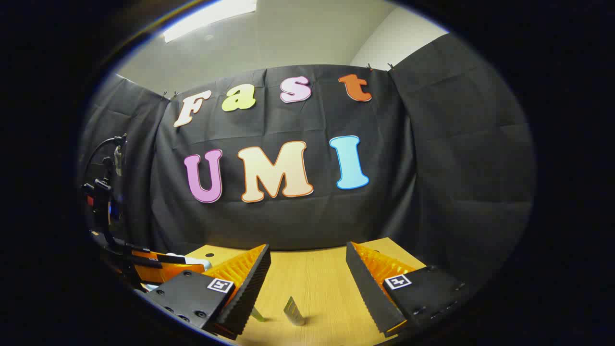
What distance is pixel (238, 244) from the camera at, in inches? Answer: Approximately 28.8 in.
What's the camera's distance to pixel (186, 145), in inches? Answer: Approximately 28.6 in.
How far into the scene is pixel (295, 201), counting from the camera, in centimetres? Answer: Approximately 74.1 cm.
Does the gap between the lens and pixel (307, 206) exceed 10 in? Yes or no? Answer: Yes.
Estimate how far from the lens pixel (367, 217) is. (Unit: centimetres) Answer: Approximately 75.1 cm.
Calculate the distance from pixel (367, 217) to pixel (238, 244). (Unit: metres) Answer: Approximately 0.734 m.
